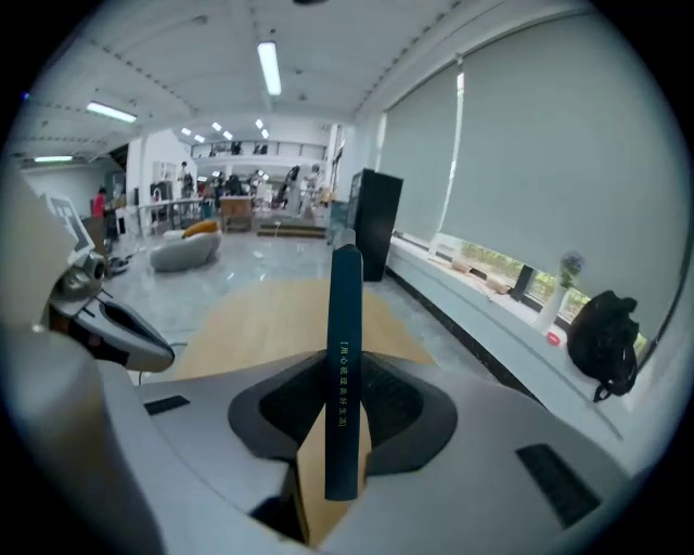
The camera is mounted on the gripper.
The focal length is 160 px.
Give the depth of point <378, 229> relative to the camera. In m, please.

1.452 meters.

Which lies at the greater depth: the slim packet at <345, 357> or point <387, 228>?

Point <387, 228>.

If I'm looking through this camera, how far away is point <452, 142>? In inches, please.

42.6 inches.

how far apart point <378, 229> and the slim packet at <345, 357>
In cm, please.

145.7 centimeters.

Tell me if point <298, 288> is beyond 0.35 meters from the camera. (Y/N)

Y.

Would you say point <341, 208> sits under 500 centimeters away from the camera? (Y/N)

Y.

